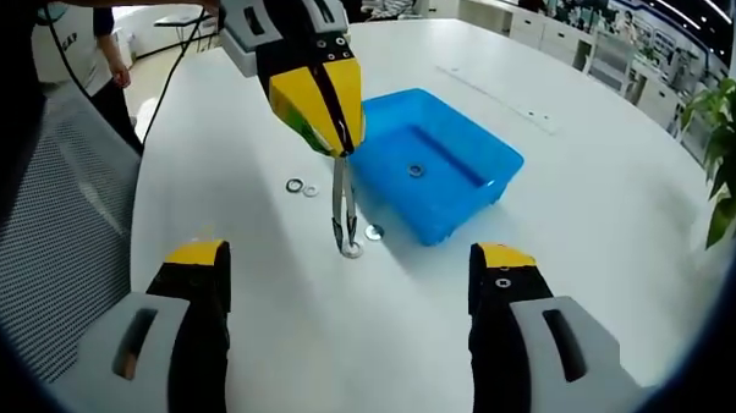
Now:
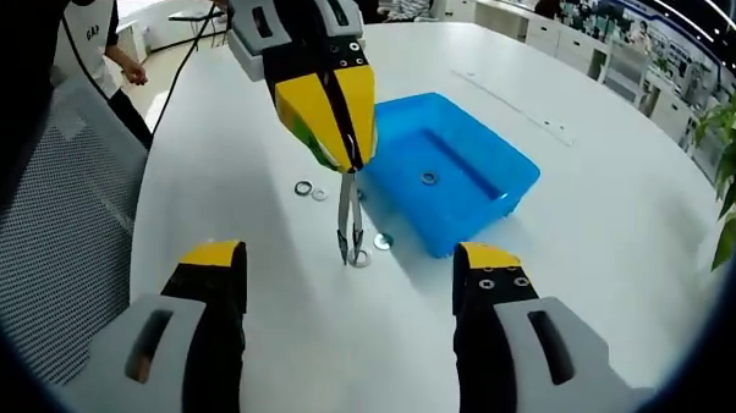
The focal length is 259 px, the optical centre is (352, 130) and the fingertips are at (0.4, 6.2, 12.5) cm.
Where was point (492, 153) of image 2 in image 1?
[477, 144]
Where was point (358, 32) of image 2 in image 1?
[344, 28]
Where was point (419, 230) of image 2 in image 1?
[408, 220]
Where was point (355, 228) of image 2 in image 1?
[348, 215]
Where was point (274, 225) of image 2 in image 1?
[267, 221]
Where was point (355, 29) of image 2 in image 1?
[340, 26]
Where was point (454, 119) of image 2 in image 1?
[439, 113]
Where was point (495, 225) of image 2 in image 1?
[482, 212]
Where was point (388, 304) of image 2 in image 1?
[381, 294]
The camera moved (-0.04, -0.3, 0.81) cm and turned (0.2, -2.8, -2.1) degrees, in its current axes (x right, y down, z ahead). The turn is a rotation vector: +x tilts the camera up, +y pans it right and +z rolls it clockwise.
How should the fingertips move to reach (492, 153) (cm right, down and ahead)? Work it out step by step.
Same point in image 1: (477, 144)
Lens distortion: too large to triangulate
Estimated depth ~ 24.0 cm
Right of the camera ~ 14.5 cm
Down from the camera ~ 2.4 cm
From the fingertips = (right, down, depth) - fingertips = (14.5, 2.4, 24.0) - (0.4, 6.2, 12.5) = (14.1, -3.8, 11.5) cm
Would closing now pinch that exact spot? no
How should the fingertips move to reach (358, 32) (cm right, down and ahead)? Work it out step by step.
Same point in image 1: (344, 28)
Lens distortion: small
Corrected for the turn = (344, 28) rotated by (-0.2, 2.8, 2.1) degrees = (360, 29)
Shift in y = 29 - 32 = -3 px, too small to triangulate
Estimated depth ~ 13.9 cm
Right of the camera ~ 0.4 cm
Down from the camera ~ -5.5 cm
From the fingertips = (right, down, depth) - fingertips = (0.4, -5.5, 13.9) - (0.4, 6.2, 12.5) = (0.0, -11.7, 1.4) cm
Would closing now pinch that exact spot? no
